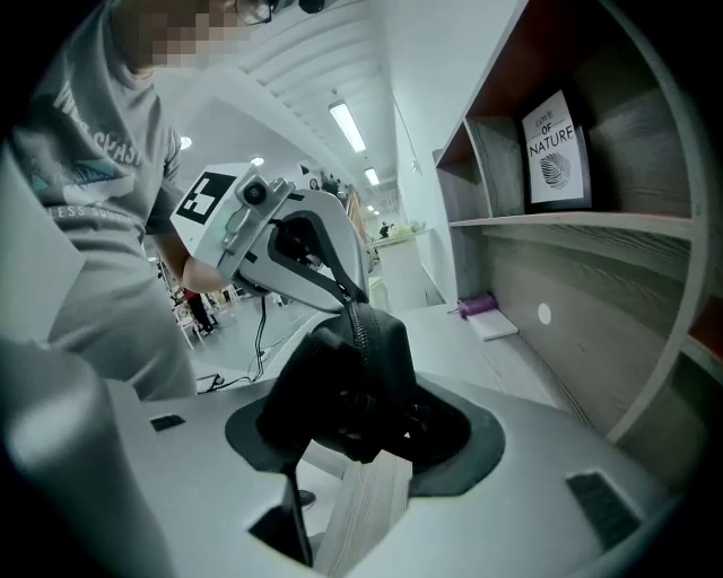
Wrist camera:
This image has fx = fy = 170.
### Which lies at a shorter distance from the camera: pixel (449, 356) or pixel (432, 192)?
Pixel (449, 356)

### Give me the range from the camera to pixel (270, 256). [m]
0.117 meters

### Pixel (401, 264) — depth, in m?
1.197 meters

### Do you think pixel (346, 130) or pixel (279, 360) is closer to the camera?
Pixel (279, 360)

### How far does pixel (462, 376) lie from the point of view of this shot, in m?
0.354 meters

